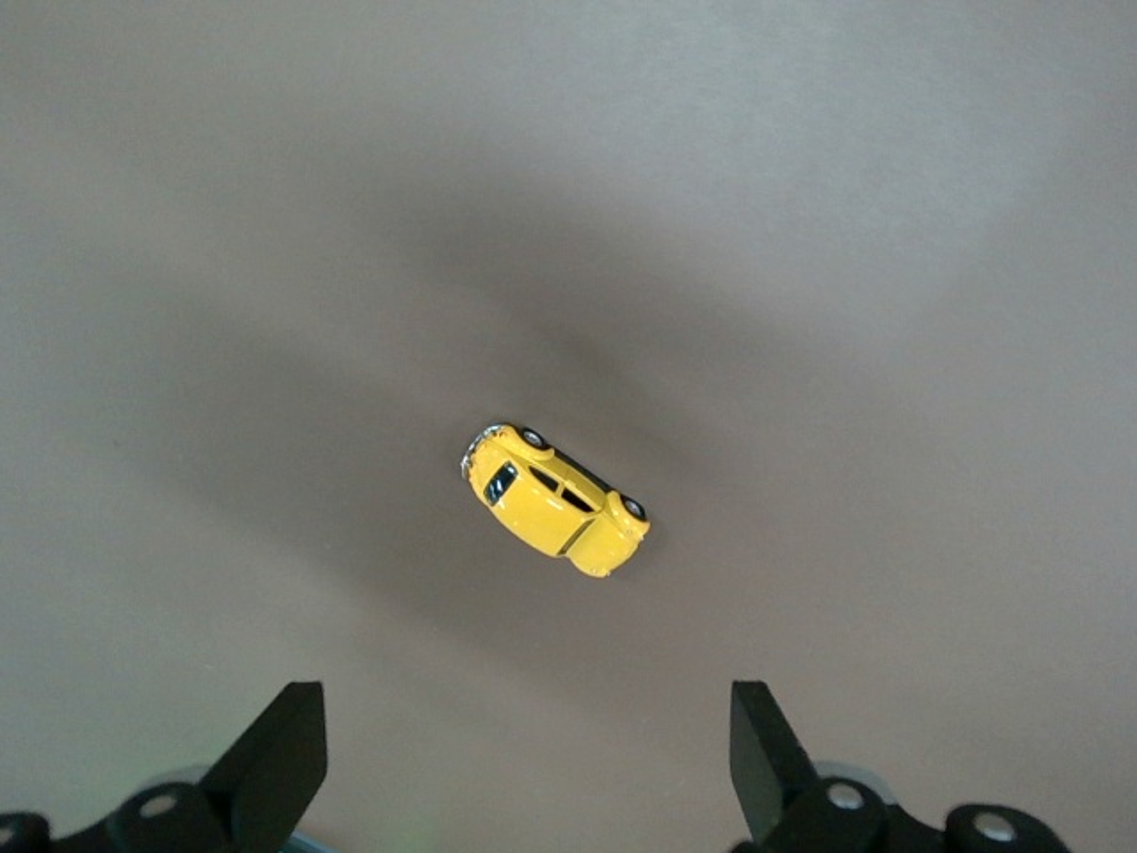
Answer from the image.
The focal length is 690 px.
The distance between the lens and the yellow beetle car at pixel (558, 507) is 36.1 cm.
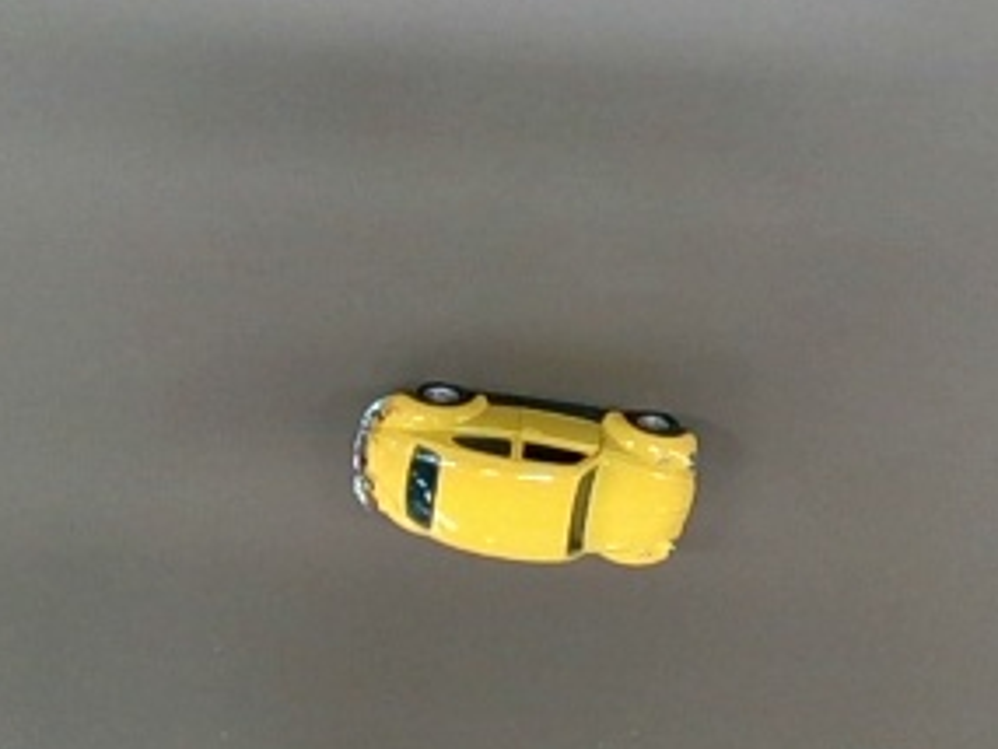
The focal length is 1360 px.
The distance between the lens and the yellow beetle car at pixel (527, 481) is 41.2 cm.
